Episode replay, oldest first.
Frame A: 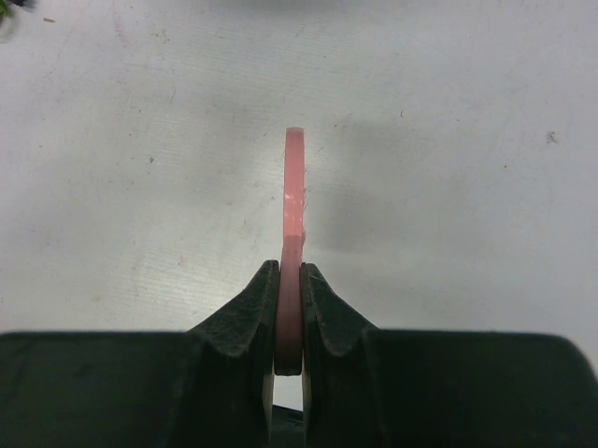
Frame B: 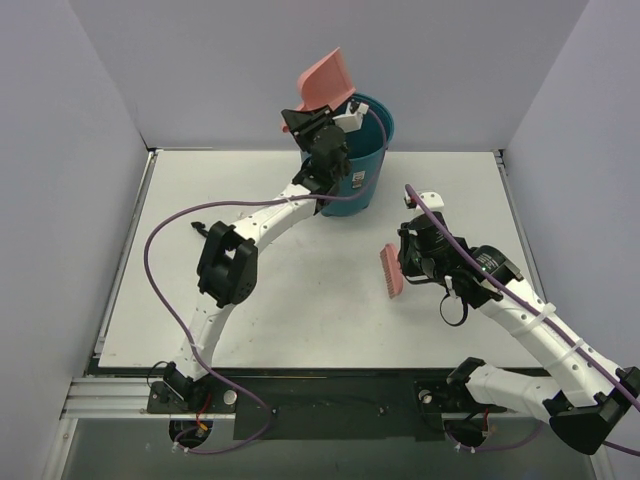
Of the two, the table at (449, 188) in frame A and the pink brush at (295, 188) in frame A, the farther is the table.
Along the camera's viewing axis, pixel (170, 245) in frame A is 0.376 meters out.
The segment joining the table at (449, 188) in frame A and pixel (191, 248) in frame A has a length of 0.264 meters.
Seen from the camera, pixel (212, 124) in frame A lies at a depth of 0.371 meters.
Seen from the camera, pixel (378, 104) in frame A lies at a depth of 0.359 meters.
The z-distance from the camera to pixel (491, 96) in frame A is 0.352 meters.
